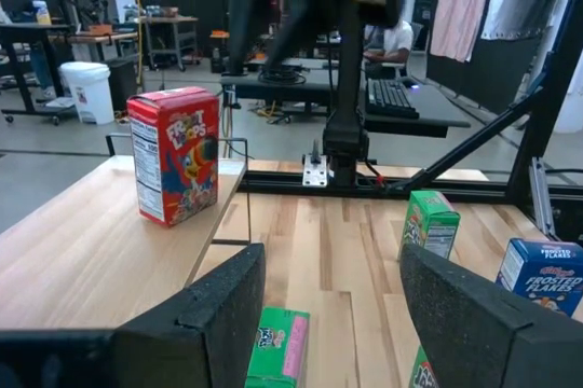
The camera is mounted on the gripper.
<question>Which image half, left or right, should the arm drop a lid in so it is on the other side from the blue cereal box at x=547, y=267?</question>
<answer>Left.</answer>
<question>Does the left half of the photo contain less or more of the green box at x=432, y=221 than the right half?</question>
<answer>Less.</answer>
